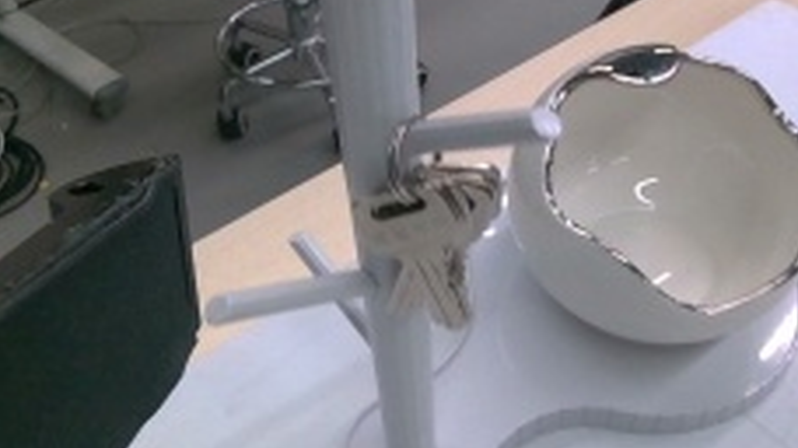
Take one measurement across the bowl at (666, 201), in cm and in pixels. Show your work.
Actual size ≈ 13.1 cm
Edge pixels: (618, 335), (709, 63)
Size in the image = √((709 - 618)² + (335 - 63)²) = 287 px
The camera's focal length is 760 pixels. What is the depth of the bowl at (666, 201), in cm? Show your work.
Distance from the camera = focal length × actual size / size in the image = 760 × 13.1 / 287 = 34.7 cm
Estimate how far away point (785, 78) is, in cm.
51.6
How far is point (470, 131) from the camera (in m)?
0.157
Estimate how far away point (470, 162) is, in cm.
46.7
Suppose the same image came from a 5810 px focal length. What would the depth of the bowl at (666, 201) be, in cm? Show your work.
Distance from the camera = focal length × actual size / size in the image = 5810 × 13.1 / 287 = 265.2 cm
